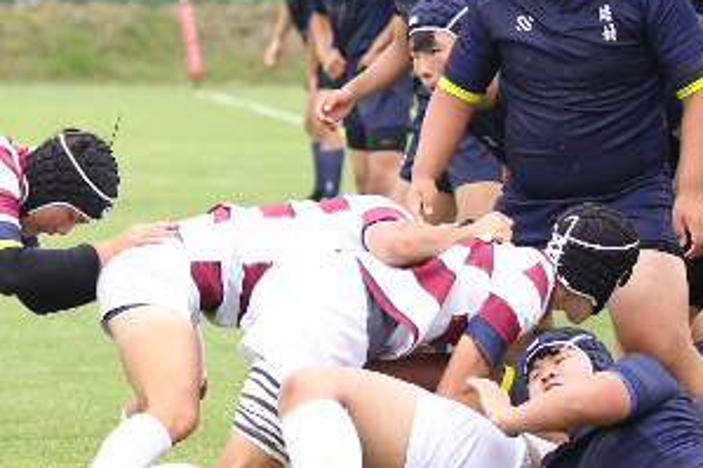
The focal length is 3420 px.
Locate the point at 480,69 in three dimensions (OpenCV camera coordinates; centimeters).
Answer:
(38, -48, 1008)

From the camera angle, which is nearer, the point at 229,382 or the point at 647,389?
the point at 647,389

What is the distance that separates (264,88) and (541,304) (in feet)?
145

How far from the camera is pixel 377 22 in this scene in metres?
20.8

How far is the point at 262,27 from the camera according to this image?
182 ft

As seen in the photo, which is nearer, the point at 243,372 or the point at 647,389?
the point at 647,389

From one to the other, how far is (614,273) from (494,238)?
0.75 meters

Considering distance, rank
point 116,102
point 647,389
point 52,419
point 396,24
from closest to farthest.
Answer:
point 647,389 → point 52,419 → point 396,24 → point 116,102

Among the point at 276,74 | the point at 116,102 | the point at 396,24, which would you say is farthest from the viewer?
the point at 276,74

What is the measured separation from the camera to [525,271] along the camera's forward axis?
8840mm

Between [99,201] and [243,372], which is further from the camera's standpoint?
[243,372]

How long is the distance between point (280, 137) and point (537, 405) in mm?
26931

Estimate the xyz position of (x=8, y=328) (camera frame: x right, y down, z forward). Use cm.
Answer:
(-163, 45, 1621)

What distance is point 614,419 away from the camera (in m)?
8.14

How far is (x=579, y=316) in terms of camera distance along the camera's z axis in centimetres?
888

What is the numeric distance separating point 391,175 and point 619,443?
12.5 metres

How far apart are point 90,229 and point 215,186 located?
11.6ft

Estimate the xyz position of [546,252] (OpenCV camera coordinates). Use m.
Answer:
(0.51, 0.05, 9.02)

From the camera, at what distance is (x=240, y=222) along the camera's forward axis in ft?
31.5

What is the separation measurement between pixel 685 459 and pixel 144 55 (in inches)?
1841

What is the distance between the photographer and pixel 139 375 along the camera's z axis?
8965 mm

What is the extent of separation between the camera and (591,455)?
27.4ft

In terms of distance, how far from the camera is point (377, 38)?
20.3 m
